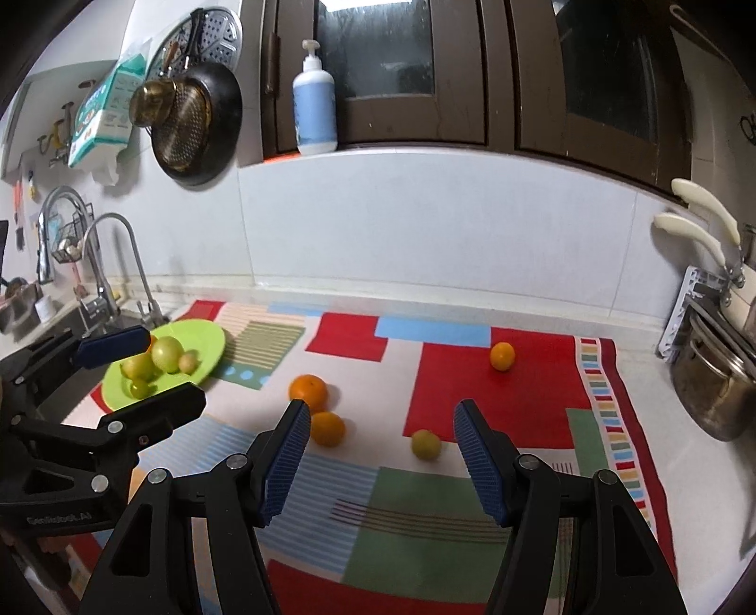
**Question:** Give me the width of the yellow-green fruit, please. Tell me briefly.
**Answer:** About 0.027 m, judging by the image.

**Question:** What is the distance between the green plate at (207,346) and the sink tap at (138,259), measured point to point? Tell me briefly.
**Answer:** About 0.257 m, straight-line.

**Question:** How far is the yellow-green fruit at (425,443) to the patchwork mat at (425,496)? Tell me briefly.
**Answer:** Roughly 0.046 m.

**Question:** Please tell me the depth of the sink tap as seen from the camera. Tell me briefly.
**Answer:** Approximately 0.391 m.

